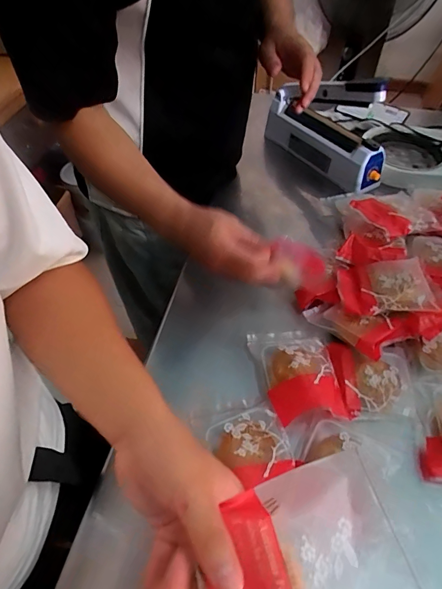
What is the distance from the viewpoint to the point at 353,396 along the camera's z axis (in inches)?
17.83

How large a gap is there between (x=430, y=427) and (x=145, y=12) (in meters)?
0.576

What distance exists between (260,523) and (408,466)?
282mm

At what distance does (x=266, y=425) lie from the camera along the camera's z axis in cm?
42.9

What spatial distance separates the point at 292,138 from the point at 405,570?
737 mm

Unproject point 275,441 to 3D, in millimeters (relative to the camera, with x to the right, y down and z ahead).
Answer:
(61, 166, 417)

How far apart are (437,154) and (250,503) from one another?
32.56 inches

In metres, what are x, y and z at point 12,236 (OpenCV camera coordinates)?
(-0.155, -0.043, 0.273)

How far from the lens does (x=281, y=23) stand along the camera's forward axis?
51.9cm

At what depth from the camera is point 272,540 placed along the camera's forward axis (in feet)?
0.727

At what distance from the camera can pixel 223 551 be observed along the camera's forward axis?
201mm

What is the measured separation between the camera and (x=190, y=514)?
0.213m

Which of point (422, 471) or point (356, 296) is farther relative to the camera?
point (356, 296)

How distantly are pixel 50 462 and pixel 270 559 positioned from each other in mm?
256

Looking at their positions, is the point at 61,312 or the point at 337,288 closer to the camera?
the point at 61,312

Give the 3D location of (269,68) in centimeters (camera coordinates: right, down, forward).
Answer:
(6.4, -30.2, 49.0)

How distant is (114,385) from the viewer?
28.1 centimetres

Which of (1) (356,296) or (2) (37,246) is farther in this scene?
(1) (356,296)

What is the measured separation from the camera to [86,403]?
0.275 meters

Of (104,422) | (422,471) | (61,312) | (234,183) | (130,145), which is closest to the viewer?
(104,422)

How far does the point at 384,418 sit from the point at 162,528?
30.0 cm

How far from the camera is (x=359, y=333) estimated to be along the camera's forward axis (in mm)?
484

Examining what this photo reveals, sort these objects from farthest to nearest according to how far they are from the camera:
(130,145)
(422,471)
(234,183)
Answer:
(234,183), (130,145), (422,471)
